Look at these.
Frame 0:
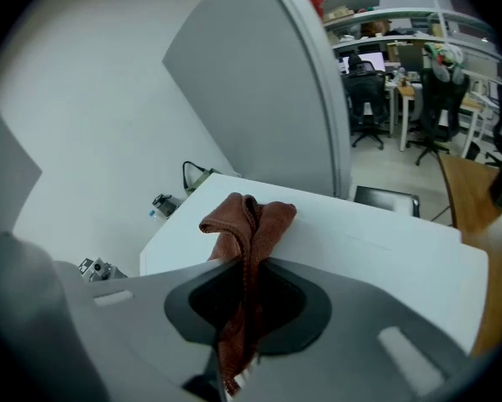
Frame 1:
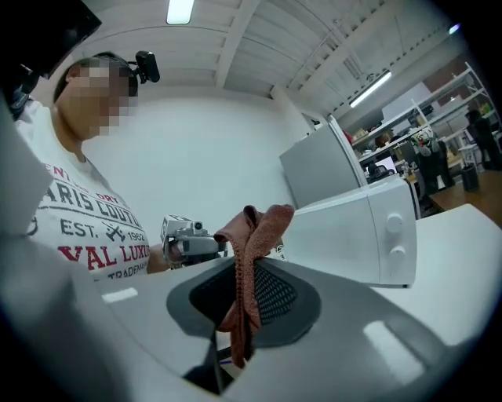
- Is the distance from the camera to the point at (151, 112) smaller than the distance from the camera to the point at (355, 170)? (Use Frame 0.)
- Yes
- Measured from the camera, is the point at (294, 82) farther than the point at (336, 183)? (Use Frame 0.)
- No
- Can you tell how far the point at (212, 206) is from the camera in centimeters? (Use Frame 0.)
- Approximately 23.9 centimetres
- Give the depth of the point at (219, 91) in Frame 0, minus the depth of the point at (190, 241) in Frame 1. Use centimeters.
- 19.0 centimetres
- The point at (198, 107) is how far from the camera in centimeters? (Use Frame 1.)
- Approximately 103.5 centimetres
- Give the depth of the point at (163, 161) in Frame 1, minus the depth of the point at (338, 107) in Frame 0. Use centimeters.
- 52.8 centimetres
